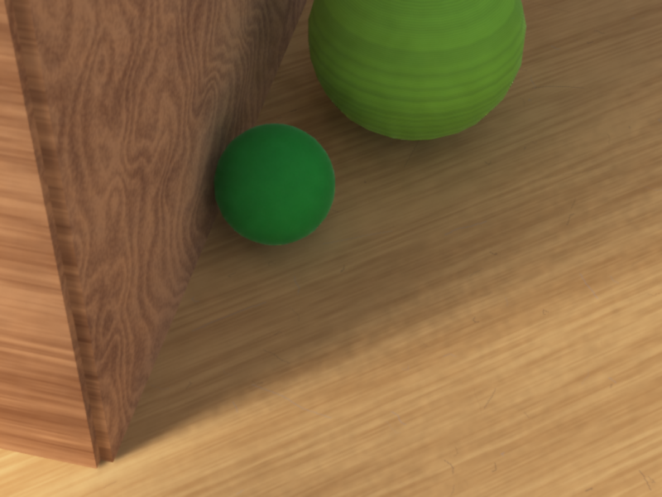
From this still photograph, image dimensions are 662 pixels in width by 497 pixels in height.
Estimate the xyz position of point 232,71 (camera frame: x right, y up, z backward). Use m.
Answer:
(-0.035, 0.063, -0.502)

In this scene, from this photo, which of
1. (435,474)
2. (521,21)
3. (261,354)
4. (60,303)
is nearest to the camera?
(60,303)

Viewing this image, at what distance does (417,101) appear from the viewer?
502mm

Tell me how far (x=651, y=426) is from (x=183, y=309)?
0.529 ft

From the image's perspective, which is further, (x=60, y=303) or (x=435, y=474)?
(x=435, y=474)

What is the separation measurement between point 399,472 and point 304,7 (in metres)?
0.24

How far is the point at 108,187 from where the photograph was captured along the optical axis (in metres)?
0.39

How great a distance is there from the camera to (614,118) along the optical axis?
1.823 feet

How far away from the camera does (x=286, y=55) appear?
0.58 metres

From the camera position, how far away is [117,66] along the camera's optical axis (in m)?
0.38

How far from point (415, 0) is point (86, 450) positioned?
191 mm

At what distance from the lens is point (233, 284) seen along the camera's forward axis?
49.4 centimetres

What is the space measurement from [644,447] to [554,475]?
3.1 cm

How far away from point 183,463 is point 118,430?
0.074 feet

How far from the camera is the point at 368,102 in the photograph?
509 millimetres

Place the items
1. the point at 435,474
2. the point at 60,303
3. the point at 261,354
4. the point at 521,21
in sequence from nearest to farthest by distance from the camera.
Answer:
the point at 60,303 → the point at 435,474 → the point at 261,354 → the point at 521,21

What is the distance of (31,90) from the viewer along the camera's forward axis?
33.3 cm

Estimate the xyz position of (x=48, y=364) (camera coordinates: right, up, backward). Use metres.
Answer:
(-0.081, -0.033, -0.406)

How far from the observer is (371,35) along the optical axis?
1.624 feet

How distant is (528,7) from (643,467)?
0.779 ft

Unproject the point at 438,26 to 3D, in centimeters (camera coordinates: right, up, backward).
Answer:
(3.8, 7.7, -49.1)
